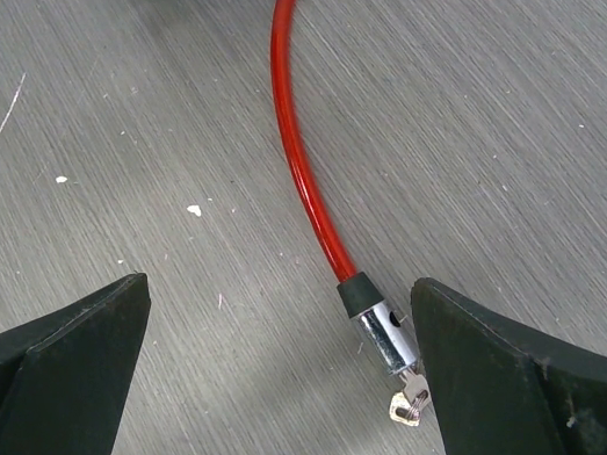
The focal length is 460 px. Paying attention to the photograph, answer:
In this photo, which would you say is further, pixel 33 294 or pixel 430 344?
pixel 33 294

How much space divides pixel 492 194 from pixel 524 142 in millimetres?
41

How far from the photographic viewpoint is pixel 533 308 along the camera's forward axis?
28.0 cm

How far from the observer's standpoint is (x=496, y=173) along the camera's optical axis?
298 mm

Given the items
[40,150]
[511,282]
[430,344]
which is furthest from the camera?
[40,150]

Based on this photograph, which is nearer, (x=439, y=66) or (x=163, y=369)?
(x=163, y=369)

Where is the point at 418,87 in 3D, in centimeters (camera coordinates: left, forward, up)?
(-7.8, 31.4, 9.5)

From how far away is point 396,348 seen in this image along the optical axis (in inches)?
10.30

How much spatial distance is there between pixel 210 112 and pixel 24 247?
166 millimetres

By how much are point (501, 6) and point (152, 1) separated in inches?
10.13

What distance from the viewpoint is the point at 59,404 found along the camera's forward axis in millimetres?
90

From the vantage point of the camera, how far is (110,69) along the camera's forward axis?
34.0 centimetres

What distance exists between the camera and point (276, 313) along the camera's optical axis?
0.294m

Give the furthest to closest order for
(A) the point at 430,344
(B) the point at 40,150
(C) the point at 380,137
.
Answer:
(B) the point at 40,150
(C) the point at 380,137
(A) the point at 430,344

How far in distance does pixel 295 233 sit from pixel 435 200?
3.69 inches

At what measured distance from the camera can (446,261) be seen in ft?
0.952

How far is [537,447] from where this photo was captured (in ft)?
0.254

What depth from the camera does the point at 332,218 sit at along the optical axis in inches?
11.90

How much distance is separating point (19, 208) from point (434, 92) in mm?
309

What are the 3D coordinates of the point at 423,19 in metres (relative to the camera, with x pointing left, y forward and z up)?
(-0.084, 0.324, 0.147)

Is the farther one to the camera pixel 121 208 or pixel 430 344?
pixel 121 208

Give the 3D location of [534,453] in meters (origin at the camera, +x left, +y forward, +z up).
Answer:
(-0.039, 0.078, -0.039)

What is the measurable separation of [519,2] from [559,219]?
0.154m
